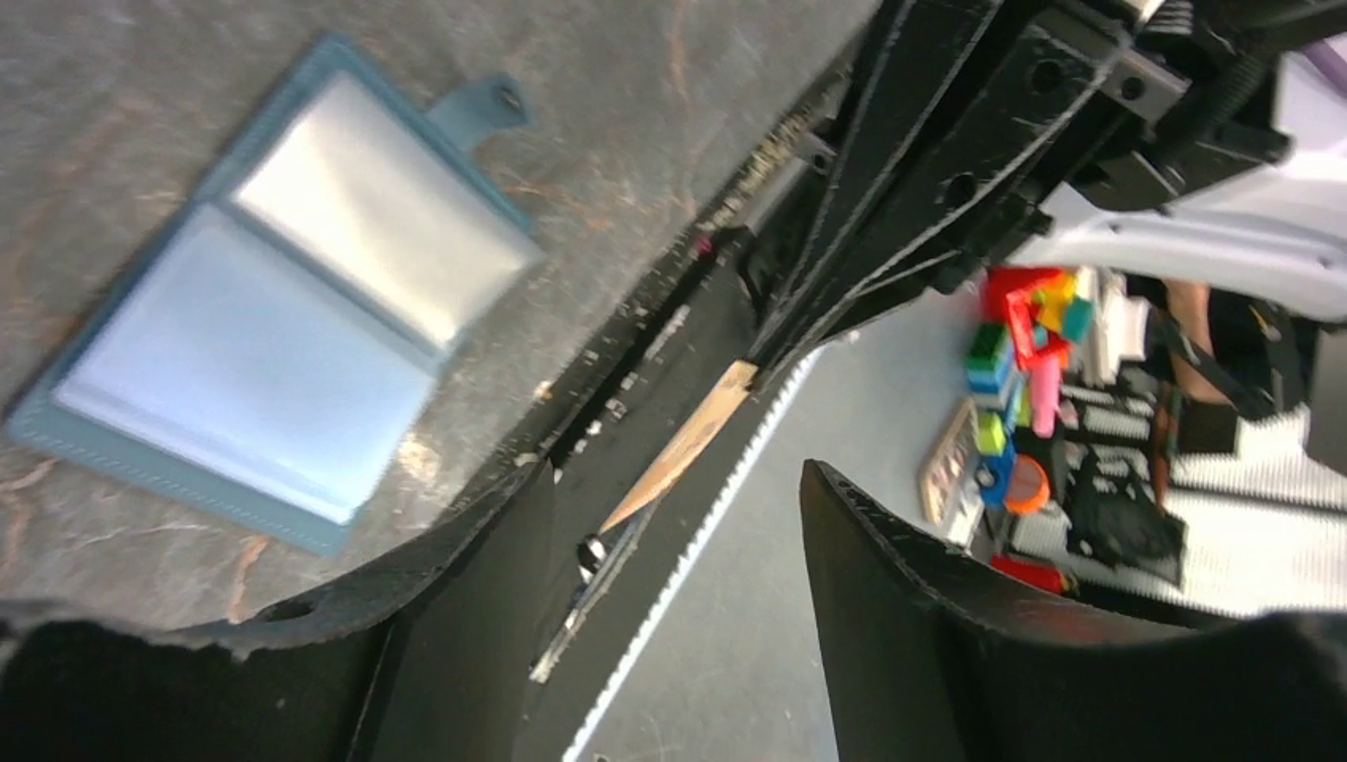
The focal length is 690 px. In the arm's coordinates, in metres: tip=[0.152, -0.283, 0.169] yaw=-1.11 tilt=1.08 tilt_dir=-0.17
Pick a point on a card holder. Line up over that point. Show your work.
Card holder: at (235, 389)
Going straight down, the gripper lands at: (368, 410)
Error right in the image ≈ -0.043 m
Error up in the image ≈ 0.011 m
Image right, in the arm's axes = (cos(yaw), sin(yaw)) = (cos(-1.11), sin(-1.11)) = (0.445, -0.896)
Image up, in the arm's axes = (-sin(yaw), cos(yaw)) = (0.896, 0.445)
Move = error right × image right + error up × image up = -0.043 × (0.445, -0.896) + 0.011 × (0.896, 0.445) = (-0.009, 0.043) m
Target = tip + move = (0.152, -0.283) + (-0.009, 0.043) = (0.143, -0.240) m
Distance to move = √((-0.009)² + 0.043²) = 0.044 m
Lined up to begin with (within 0.02 m)? 0.044 ≥ 0.02, so no
